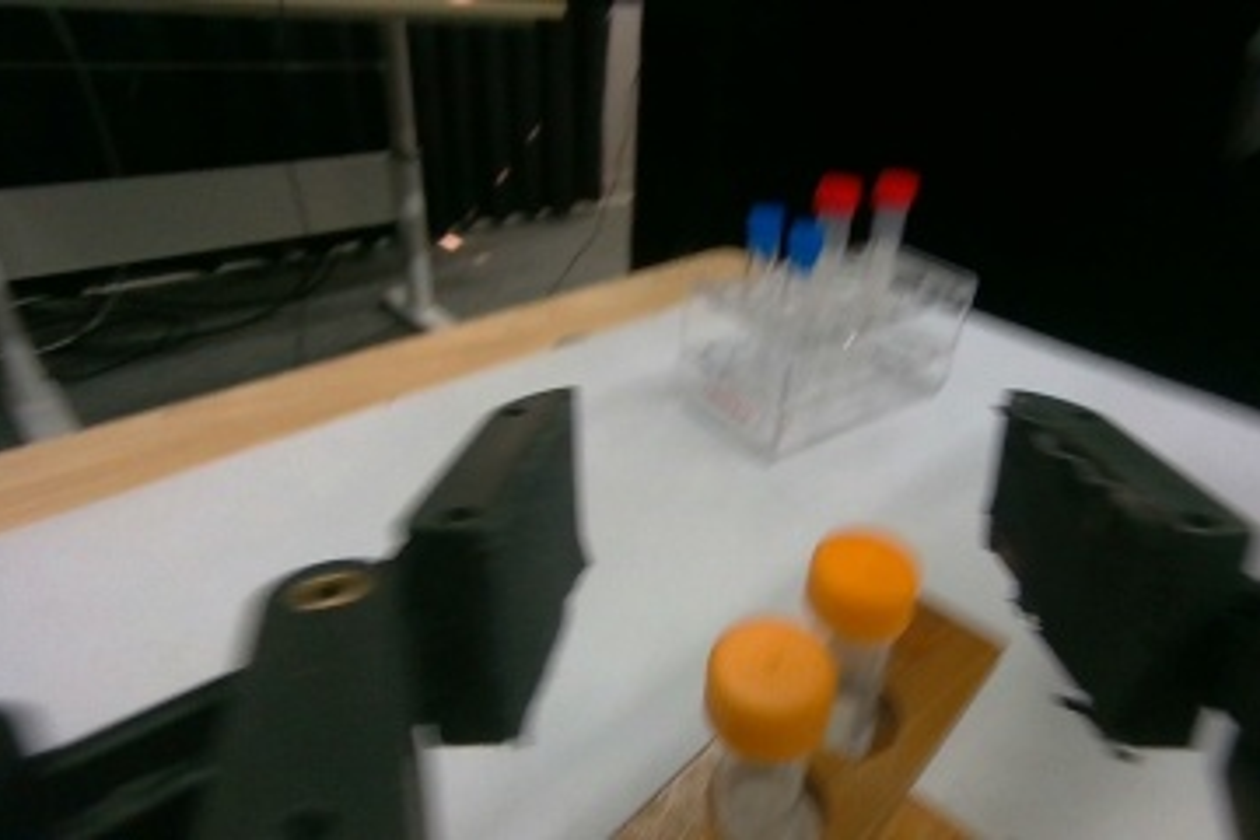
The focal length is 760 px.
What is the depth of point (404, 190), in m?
1.661
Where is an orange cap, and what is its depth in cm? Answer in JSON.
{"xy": [771, 670], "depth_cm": 12.1}
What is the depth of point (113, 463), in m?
0.369
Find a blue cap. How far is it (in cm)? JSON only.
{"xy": [806, 236], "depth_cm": 35.3}
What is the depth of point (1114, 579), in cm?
7.5
